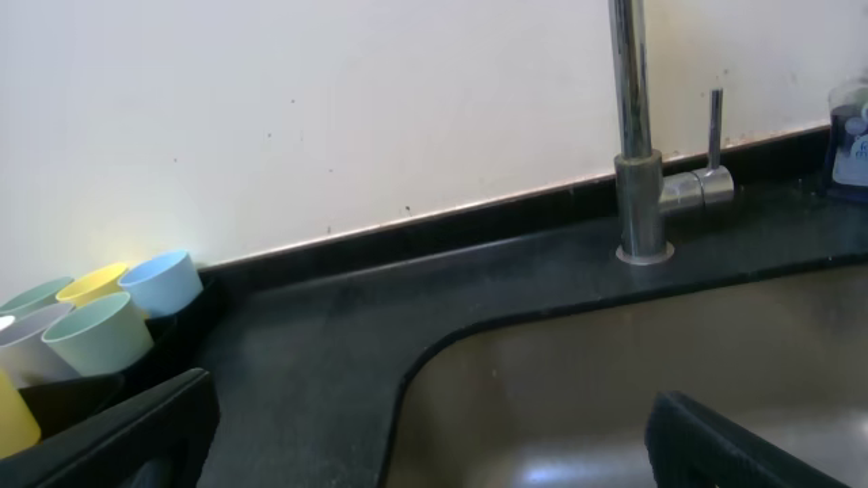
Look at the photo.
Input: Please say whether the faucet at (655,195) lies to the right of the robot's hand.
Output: Yes
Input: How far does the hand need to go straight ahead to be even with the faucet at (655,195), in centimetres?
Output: Approximately 28.8 centimetres
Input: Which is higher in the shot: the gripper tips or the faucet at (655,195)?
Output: The faucet at (655,195)
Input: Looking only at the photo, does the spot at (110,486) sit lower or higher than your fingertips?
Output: Lower
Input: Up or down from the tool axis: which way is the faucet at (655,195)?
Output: Down
